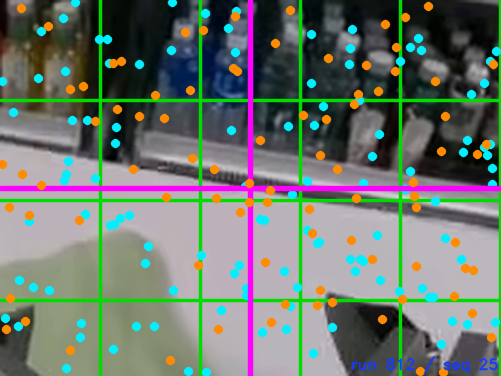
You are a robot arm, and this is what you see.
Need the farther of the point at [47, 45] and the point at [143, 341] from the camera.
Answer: point at [47, 45]
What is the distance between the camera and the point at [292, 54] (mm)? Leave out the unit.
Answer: 1103
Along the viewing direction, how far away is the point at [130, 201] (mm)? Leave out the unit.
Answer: 349
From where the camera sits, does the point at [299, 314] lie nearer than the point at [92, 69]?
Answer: yes
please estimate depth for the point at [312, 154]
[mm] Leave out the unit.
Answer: 1177
